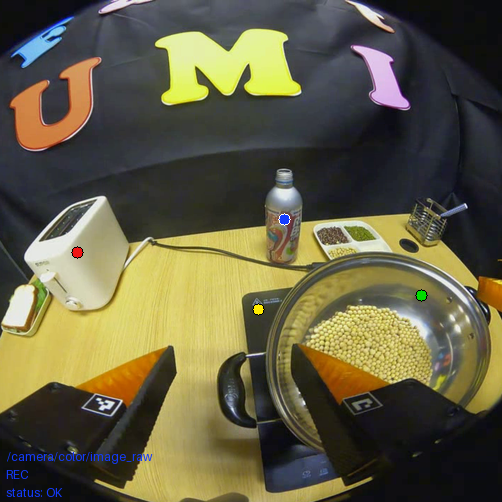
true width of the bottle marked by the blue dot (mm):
60
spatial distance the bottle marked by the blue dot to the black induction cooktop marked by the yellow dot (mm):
165
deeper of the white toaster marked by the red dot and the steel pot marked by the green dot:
white toaster
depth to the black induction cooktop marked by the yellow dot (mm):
288
